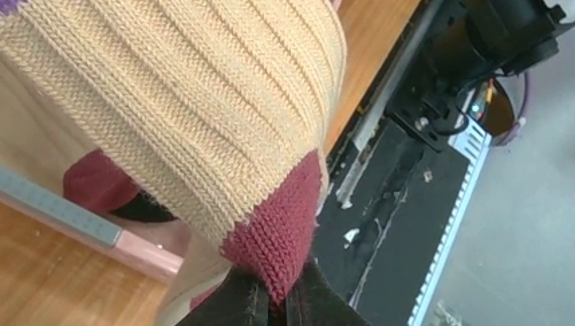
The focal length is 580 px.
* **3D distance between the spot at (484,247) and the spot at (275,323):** 50.1 cm.
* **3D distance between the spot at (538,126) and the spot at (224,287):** 62.4 cm.
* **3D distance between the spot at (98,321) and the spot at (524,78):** 52.6 cm.
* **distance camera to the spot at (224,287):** 10.4 cm.
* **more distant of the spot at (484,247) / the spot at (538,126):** The spot at (538,126).
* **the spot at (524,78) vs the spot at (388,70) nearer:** The spot at (388,70).
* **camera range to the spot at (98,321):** 36.9 cm.
